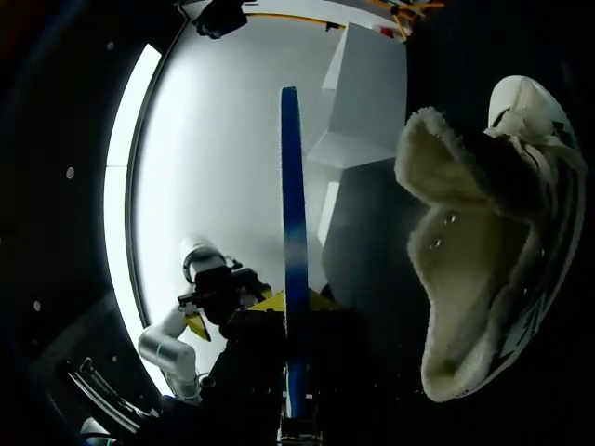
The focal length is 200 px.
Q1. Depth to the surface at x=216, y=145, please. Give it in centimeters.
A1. 146.5 cm

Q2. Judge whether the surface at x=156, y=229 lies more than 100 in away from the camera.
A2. no

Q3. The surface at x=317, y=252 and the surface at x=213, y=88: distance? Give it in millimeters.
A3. 1760 mm

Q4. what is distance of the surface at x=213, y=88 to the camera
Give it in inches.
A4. 53.1 in

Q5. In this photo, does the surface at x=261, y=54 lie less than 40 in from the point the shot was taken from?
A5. no

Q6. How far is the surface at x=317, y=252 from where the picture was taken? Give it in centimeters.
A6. 170.4 cm

